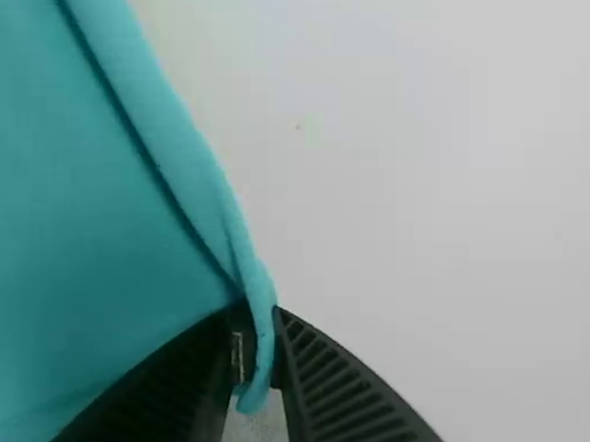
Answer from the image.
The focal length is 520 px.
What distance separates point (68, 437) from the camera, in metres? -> approx. 0.080 m
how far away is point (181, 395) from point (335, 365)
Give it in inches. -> approx. 1.2 in
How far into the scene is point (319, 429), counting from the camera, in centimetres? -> approx. 8.8 cm
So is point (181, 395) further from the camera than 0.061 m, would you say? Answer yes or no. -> yes
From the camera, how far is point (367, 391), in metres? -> approx. 0.096 m
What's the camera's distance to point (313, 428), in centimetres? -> approx. 8.8 cm
